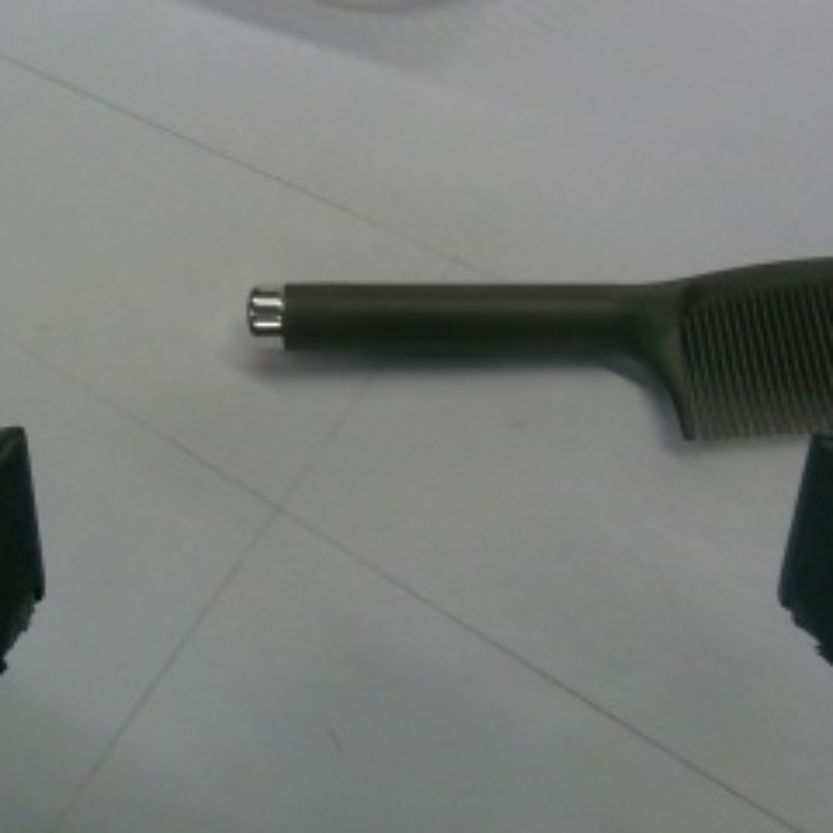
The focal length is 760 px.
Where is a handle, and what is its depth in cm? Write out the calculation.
Position in the image: (577, 321)
Edge pixels: (251, 321), (650, 321)
Apparent size = 650 − 251 = 399 px
True size ≈ 10.6 cm
Distance = focal length × true size ÷ apparent size = 760 × 10.6 ÷ 399 = 20.2 cm
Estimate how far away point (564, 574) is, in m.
0.186
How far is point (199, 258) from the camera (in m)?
0.238
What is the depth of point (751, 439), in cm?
19.6
